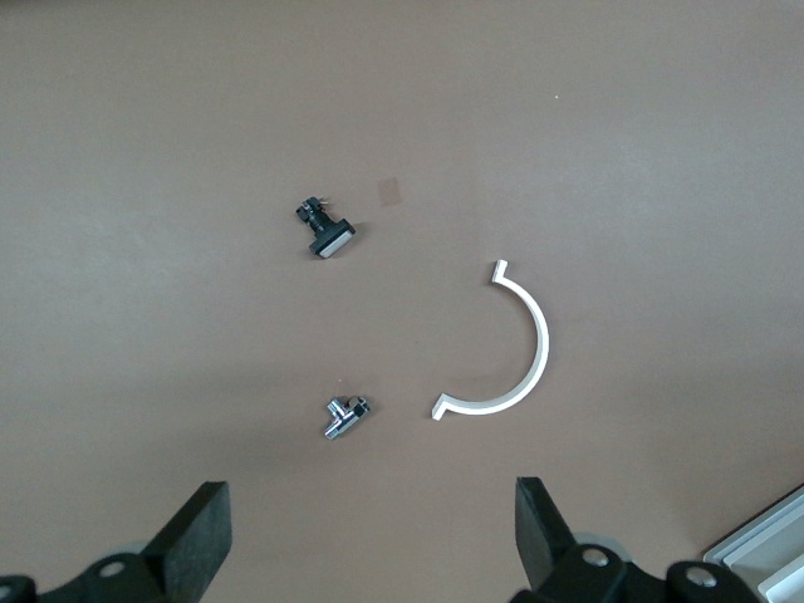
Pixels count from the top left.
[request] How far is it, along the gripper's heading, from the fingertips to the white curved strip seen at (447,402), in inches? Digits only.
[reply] 14.8
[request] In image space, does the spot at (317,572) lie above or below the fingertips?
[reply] below
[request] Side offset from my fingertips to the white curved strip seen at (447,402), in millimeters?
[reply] right by 56
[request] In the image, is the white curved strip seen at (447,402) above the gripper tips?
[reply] yes
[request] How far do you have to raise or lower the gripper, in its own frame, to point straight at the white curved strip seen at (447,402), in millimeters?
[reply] down by 78
